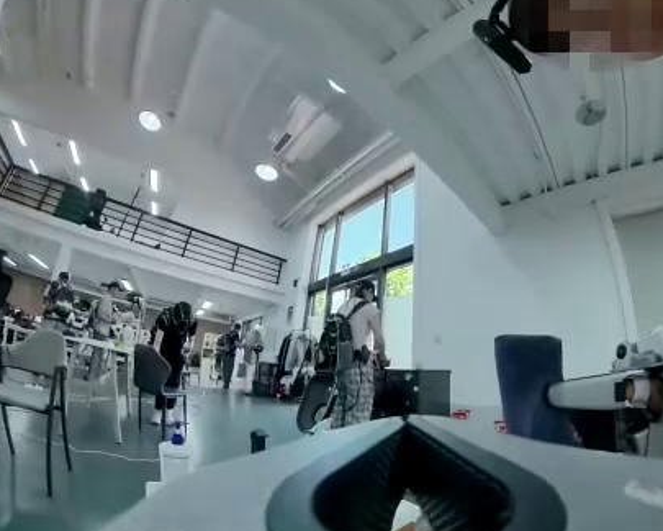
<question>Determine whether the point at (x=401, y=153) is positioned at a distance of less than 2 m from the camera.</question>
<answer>No</answer>
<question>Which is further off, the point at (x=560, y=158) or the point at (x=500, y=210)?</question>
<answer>The point at (x=500, y=210)</answer>
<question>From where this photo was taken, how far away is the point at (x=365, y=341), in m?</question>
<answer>1.77 m</answer>
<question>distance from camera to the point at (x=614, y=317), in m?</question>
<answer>1.19 m</answer>
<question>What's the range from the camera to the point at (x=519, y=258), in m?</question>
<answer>2.12 m</answer>
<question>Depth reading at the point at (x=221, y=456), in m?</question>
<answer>1.72 m</answer>
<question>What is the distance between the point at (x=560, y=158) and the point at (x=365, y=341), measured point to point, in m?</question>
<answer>2.38 m</answer>
